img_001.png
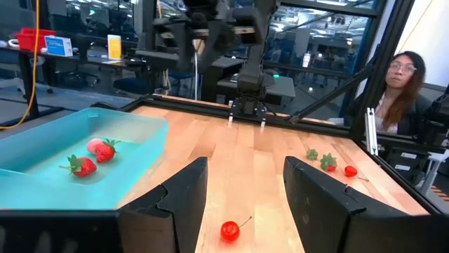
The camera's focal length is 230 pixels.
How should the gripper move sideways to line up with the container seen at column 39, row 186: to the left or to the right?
left
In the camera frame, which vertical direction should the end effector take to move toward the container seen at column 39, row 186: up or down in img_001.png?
down
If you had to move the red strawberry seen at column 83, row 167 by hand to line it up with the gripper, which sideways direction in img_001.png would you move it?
right
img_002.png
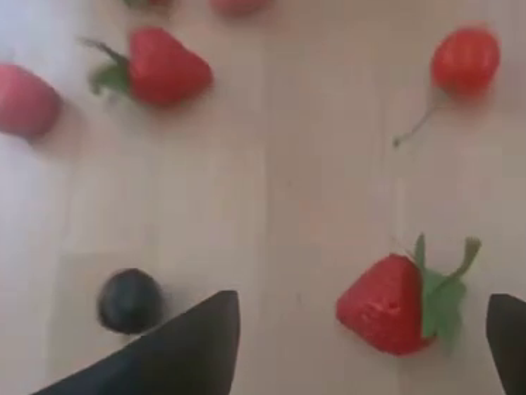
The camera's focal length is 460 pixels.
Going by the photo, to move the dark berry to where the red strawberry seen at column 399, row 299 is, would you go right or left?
right
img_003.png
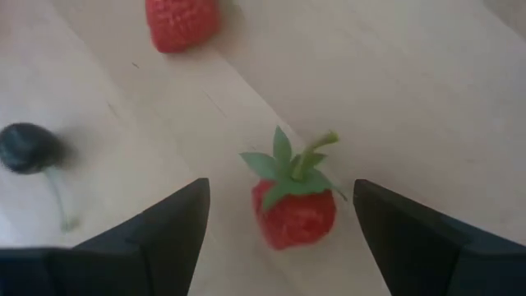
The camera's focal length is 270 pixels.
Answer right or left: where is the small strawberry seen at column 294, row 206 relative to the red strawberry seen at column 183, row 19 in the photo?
right
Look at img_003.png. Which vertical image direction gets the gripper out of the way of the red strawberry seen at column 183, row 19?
down
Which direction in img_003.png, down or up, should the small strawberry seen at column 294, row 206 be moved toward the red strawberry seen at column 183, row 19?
up
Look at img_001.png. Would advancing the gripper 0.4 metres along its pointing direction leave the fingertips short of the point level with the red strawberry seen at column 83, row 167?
no
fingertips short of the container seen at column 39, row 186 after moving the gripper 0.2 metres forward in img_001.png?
no
